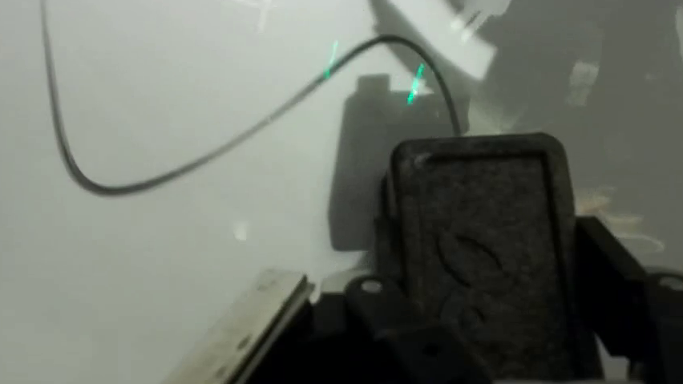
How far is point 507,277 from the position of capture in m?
0.147

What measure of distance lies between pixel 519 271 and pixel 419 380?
0.231 ft

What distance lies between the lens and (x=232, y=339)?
10.4 centimetres

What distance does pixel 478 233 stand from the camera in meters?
0.151

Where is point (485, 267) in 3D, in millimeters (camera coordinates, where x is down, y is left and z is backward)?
(19, -37, -148)

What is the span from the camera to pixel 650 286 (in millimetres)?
120

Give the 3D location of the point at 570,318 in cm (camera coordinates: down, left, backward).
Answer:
(3.2, -5.8, -14.4)

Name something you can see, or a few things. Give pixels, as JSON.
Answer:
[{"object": "dark rectangular block", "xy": [488, 186]}]

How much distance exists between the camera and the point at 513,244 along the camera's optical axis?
0.150 meters

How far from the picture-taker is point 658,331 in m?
0.099

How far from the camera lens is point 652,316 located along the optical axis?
10.7 cm

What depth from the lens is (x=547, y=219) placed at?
154 millimetres
